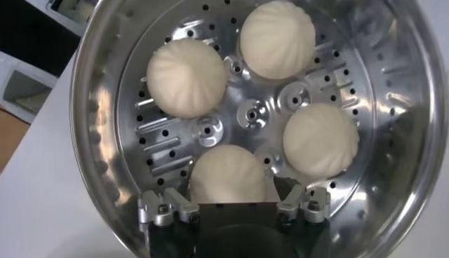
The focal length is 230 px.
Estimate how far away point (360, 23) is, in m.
0.230
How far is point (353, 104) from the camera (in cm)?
24.3
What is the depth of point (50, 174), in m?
0.367
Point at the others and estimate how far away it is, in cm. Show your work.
Position in the image: (186, 78)
Edge pixels: (164, 44), (209, 111)
Size in pixels = √((209 − 164)² + (111 − 44)²) = 81 px
Real size ≈ 7.0 cm
Depth = focal length × real size ÷ size in pixels = 230 × 7.0 ÷ 81 = 19.9 cm
